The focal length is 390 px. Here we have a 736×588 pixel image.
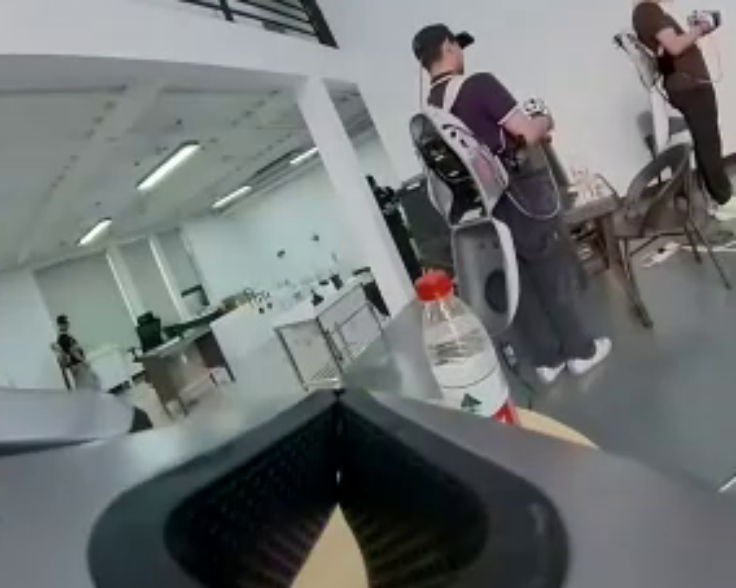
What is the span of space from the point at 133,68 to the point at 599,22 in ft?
11.320

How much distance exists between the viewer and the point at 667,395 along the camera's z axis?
1203mm

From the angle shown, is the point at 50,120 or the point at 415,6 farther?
the point at 415,6

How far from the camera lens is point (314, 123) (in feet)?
10.551

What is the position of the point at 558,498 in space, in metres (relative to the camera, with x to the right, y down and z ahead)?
(0.032, 0.035, 0.062)

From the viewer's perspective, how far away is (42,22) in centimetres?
128.4

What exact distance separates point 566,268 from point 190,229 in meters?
5.901

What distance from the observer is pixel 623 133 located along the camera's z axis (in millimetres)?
2605

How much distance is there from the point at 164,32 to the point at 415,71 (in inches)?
88.99

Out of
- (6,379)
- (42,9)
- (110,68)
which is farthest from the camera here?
(6,379)

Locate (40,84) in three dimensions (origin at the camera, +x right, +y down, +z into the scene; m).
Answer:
(-2.005, -1.177, 1.679)

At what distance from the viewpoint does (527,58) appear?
9.006ft

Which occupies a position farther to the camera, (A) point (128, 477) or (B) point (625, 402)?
(B) point (625, 402)

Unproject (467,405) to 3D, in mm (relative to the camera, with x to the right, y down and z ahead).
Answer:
(91, 104, 362)

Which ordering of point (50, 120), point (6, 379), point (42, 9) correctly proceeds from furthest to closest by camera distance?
point (6, 379)
point (50, 120)
point (42, 9)

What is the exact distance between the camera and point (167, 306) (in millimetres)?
6036

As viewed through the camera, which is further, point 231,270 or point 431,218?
point 231,270

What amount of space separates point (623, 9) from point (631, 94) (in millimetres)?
703

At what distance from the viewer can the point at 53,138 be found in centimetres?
241.7

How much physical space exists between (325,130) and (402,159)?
0.836 m

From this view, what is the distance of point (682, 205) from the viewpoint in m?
1.526

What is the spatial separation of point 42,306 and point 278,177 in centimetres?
423.6

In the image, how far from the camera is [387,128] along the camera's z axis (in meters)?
3.594
